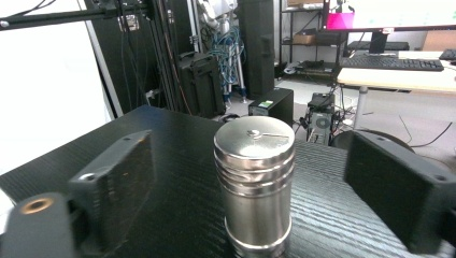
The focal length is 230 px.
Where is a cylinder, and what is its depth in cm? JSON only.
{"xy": [254, 140], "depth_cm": 11.5}
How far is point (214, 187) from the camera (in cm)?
20.0
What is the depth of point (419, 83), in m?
0.957
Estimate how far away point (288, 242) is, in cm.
14.7
